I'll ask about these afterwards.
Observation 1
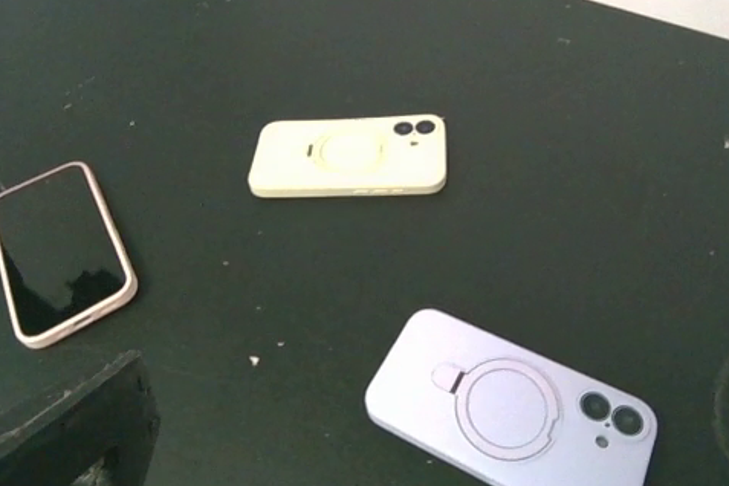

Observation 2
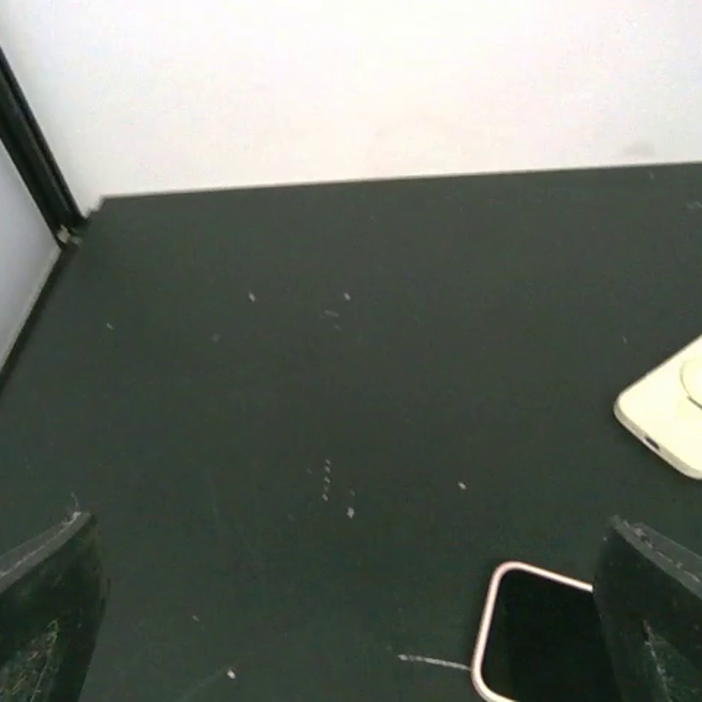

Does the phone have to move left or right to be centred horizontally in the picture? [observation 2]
left

